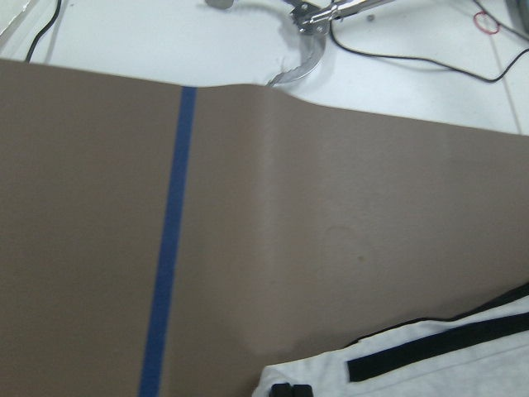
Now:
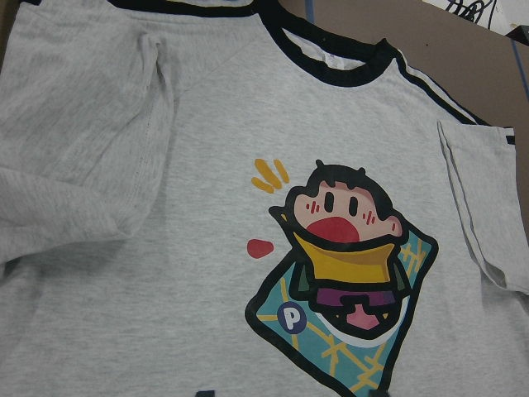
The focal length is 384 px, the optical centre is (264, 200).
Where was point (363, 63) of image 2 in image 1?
out of view
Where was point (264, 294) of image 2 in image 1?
out of view
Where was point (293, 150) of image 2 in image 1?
out of view
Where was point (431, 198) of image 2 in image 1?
out of view
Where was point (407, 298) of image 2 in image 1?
out of view
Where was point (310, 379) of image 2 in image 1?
out of view
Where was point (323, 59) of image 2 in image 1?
out of view
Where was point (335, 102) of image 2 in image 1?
out of view
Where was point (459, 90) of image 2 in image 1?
out of view
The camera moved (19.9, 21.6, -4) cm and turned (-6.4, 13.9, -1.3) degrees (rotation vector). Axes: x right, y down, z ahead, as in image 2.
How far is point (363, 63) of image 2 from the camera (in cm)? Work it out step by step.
Match in image 1: out of view, so can't triangulate
Depth ≈ 43.7 cm
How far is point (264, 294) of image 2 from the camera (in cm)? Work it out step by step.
Match in image 1: out of view, so can't triangulate
Depth ≈ 30.1 cm
